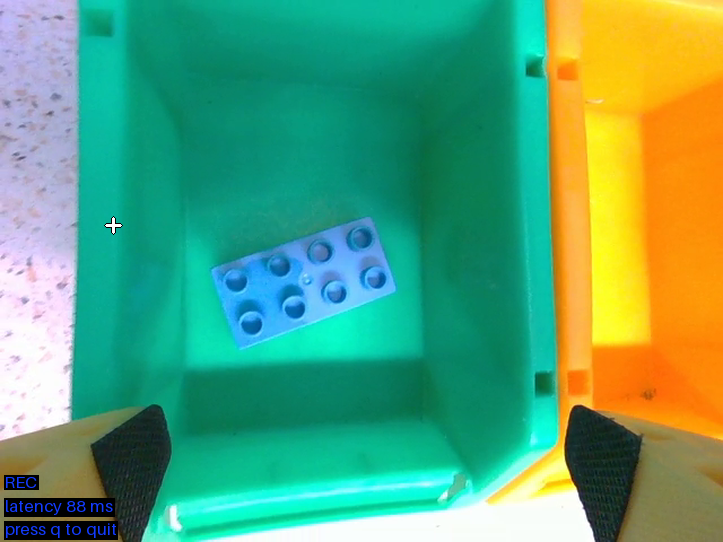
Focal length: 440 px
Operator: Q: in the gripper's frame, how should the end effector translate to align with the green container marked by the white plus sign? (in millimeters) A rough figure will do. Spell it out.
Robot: left: fifty-eight millimetres, up: thirty-seven millimetres
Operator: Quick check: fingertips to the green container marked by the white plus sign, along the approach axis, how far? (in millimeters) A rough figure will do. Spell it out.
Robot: twenty-four millimetres
